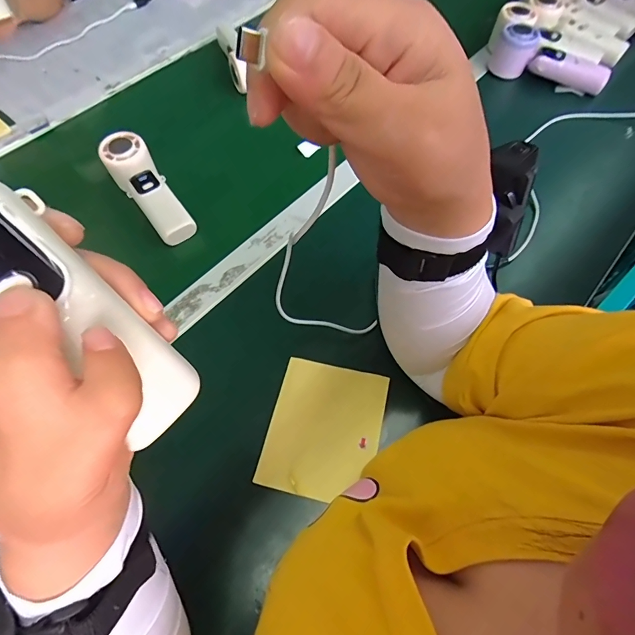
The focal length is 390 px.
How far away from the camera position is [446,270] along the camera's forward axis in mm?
224

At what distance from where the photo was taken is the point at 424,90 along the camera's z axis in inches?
5.00

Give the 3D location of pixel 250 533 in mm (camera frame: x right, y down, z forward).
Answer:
(-76, 248, 443)

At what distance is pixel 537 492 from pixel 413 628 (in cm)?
8.7

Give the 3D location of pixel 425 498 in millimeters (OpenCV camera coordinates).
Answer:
(65, 109, 233)

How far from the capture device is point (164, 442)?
0.437m

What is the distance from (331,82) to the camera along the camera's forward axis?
116mm

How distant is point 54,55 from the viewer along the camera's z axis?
2.193ft

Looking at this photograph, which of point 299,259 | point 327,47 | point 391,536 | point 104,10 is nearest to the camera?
point 327,47

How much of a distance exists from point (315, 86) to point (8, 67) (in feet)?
2.766

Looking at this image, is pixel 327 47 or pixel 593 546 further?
pixel 593 546

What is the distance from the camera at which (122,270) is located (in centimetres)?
14.9

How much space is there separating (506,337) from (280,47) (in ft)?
0.746

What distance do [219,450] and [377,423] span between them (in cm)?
21.4

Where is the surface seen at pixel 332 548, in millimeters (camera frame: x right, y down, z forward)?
(9, 141, 236)

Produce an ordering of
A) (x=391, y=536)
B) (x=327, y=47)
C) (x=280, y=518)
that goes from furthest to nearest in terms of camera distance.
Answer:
(x=280, y=518)
(x=391, y=536)
(x=327, y=47)

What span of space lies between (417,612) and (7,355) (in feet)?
0.654

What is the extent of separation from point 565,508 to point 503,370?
93mm

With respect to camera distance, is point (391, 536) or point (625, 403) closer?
point (625, 403)

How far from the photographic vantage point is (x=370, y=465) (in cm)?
30.6

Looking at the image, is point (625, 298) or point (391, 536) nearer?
point (391, 536)

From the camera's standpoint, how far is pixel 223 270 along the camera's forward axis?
44.5 centimetres

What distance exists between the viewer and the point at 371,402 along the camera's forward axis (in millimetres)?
357
